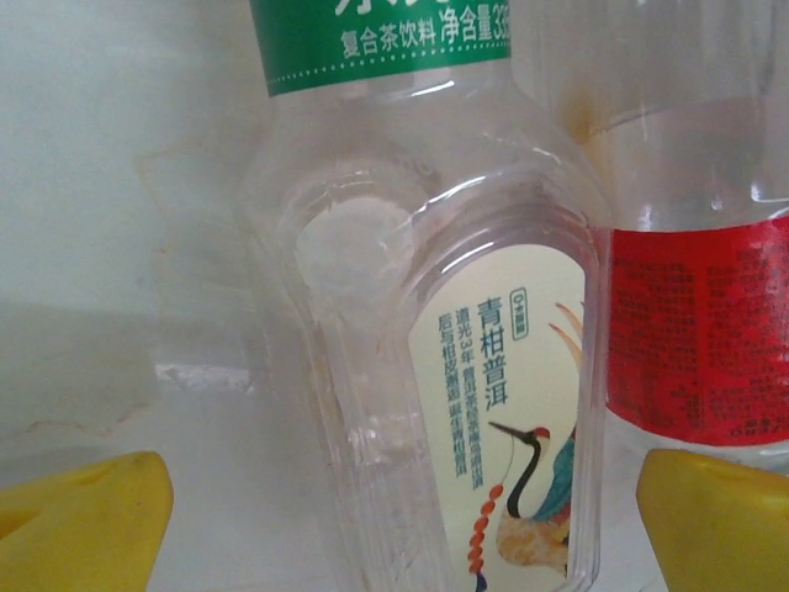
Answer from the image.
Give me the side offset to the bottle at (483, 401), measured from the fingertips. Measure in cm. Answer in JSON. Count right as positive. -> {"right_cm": 1.1}
